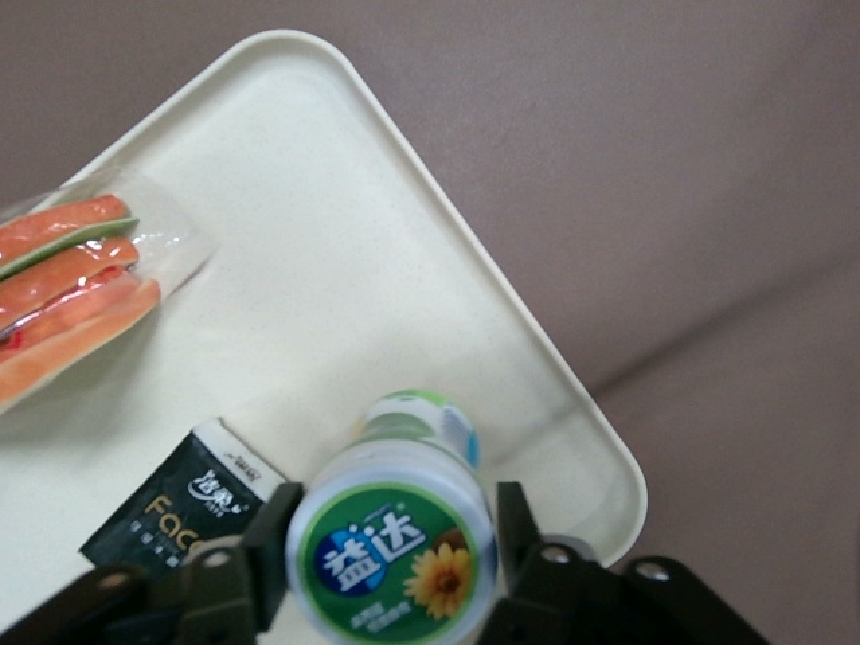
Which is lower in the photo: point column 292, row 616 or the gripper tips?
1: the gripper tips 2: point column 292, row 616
2: point column 292, row 616
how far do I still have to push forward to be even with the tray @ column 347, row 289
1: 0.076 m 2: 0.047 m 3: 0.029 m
1: 0.076 m
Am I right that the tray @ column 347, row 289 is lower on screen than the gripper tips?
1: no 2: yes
1: no
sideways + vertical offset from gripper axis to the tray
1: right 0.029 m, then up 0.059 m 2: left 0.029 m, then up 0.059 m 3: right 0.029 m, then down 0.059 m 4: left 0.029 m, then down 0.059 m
2: left 0.029 m, then up 0.059 m
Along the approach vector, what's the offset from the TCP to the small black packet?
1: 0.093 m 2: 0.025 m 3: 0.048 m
3: 0.048 m
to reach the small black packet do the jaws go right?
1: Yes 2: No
2: No
